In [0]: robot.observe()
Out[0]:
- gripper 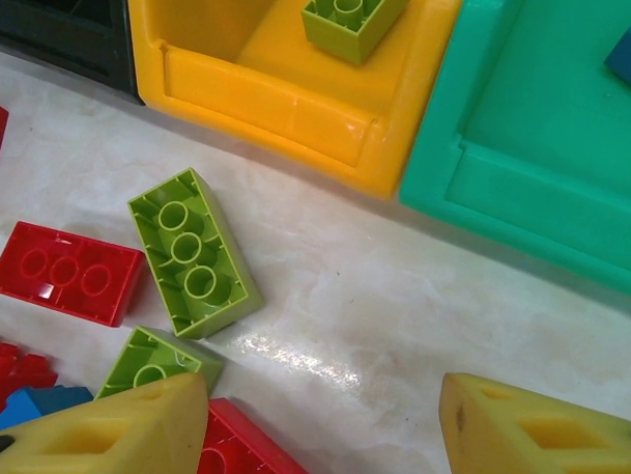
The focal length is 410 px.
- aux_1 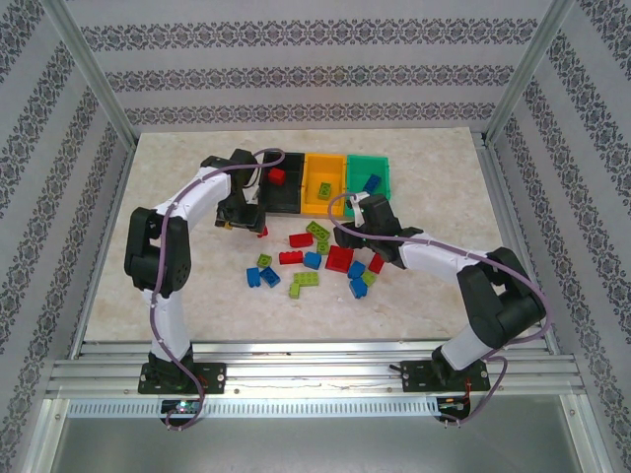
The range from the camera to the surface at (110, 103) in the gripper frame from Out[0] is 0.225 meters.
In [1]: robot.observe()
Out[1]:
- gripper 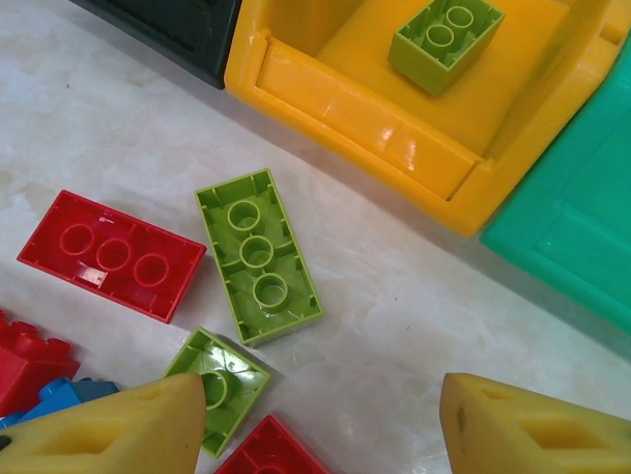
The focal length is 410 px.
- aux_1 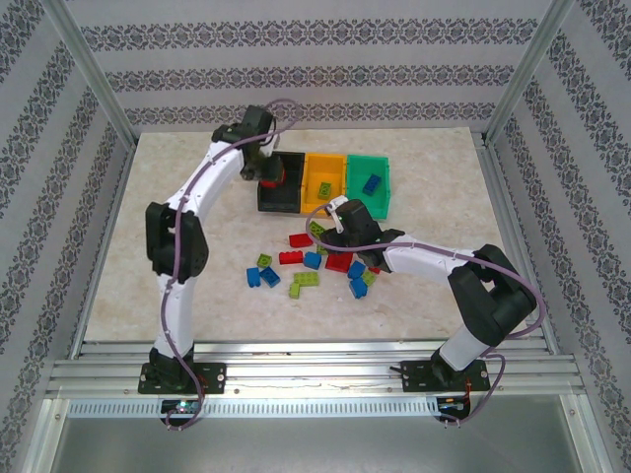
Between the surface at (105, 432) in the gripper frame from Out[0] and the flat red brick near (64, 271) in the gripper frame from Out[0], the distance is 0.124 meters.
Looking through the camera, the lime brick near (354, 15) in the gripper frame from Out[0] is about 0.183 meters away.
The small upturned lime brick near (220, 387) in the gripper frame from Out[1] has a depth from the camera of 0.143 meters.
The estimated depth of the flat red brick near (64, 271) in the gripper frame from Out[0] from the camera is 0.173 meters.
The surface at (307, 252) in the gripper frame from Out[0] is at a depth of 0.178 meters.
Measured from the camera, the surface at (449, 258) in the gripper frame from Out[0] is 0.167 meters away.
